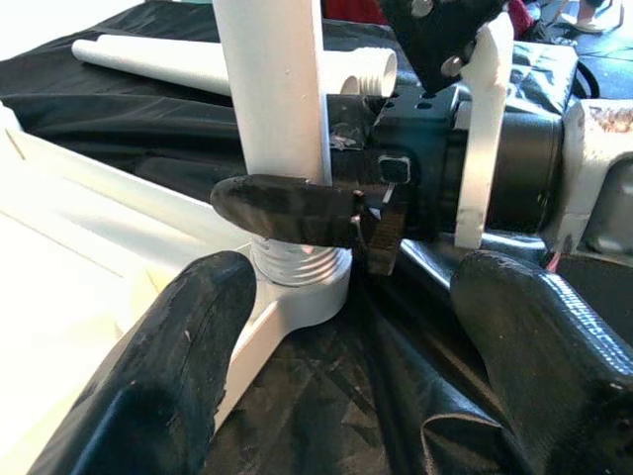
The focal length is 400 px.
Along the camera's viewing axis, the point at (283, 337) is 8 inches out.
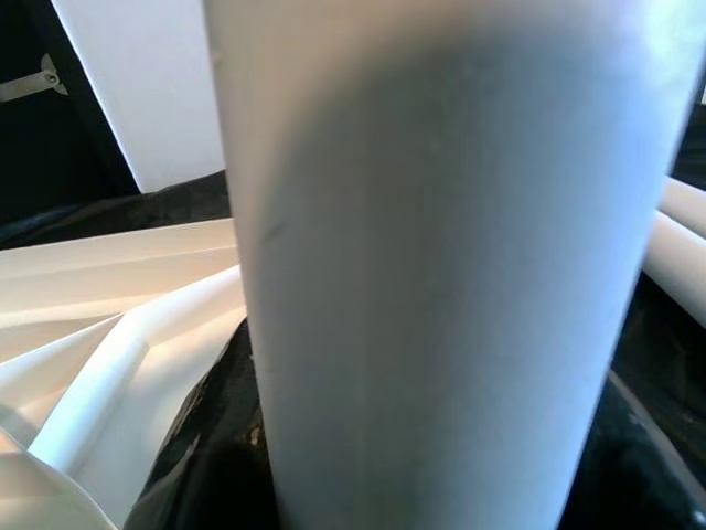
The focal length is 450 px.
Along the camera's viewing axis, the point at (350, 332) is 2 inches out.
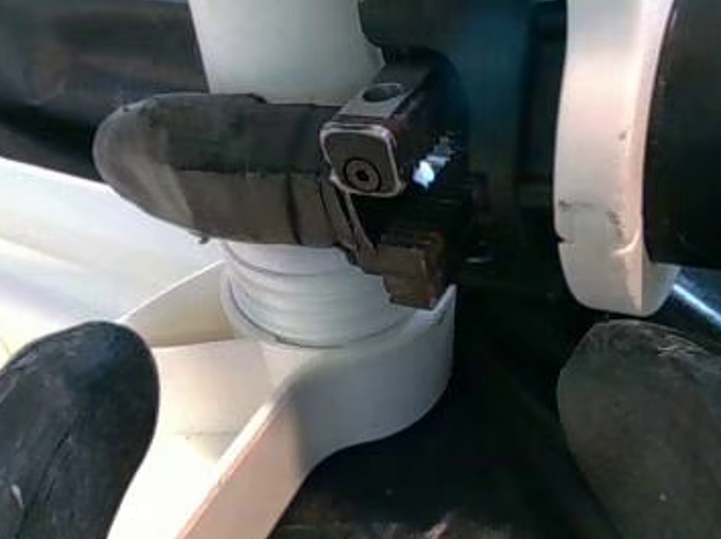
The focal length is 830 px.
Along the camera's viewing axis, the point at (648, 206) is 4 inches out.
